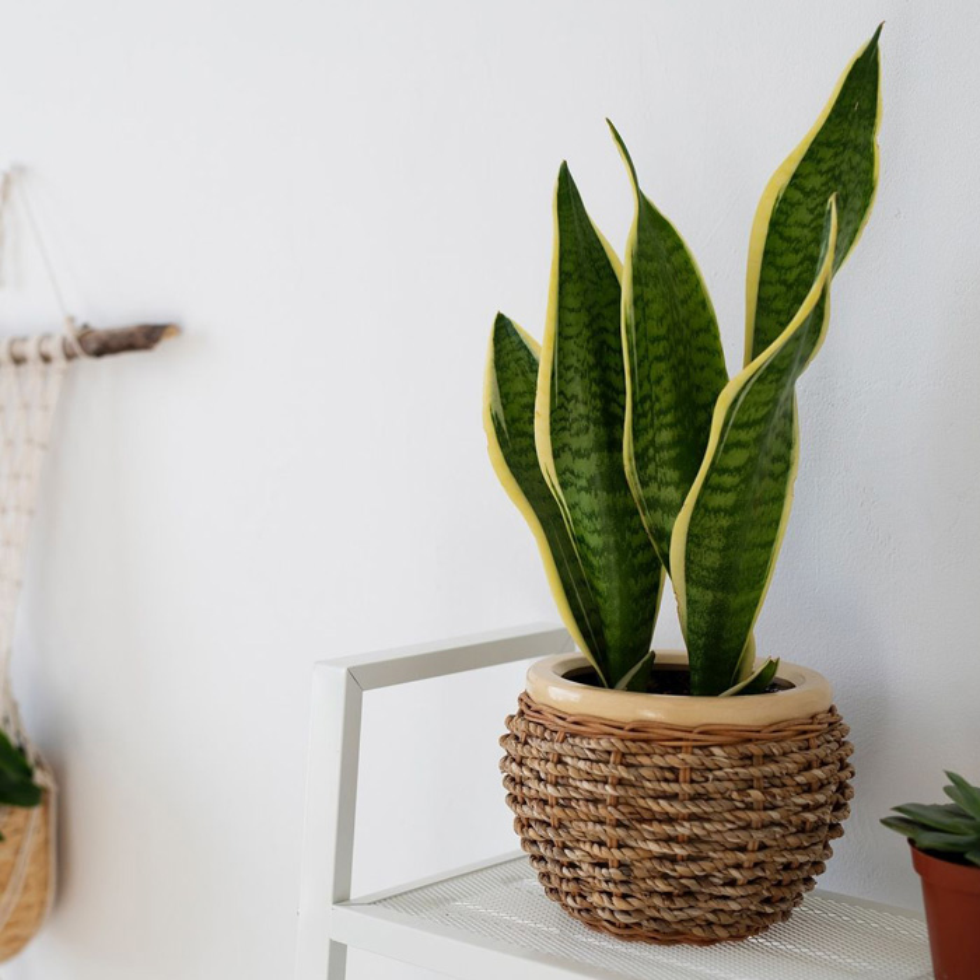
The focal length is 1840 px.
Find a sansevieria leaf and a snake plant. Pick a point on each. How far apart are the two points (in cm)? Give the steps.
Sansevieria leaf: pixel (594, 433), depth: about 96.7 cm
Snake plant: pixel (675, 409), depth: about 94.8 cm
Difference in the image plane: about 4.2 cm
Depth difference = 96.7 - 94.8 = 1.9 cm
Distance = sqrt(difference in the image plane^2 + depth difference^2) = sqrt(4.2^2 + 1.9^2) = 4.6 cm
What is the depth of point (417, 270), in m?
1.289
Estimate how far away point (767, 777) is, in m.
0.901
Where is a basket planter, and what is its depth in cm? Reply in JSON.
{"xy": [675, 800], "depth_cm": 89.4}
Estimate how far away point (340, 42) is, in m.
1.337
